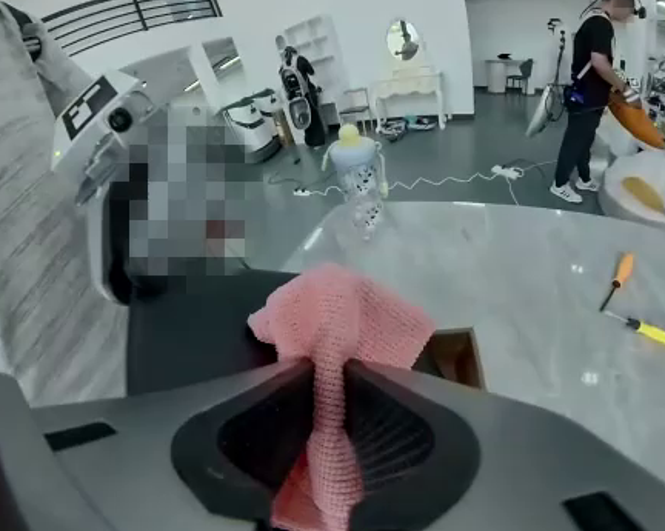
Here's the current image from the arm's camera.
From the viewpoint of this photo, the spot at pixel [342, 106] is 3.14 m away.
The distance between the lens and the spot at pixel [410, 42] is 2.27 m.
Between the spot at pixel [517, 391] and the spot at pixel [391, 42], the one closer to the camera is the spot at pixel [517, 391].
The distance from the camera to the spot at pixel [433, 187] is 1.97 m.
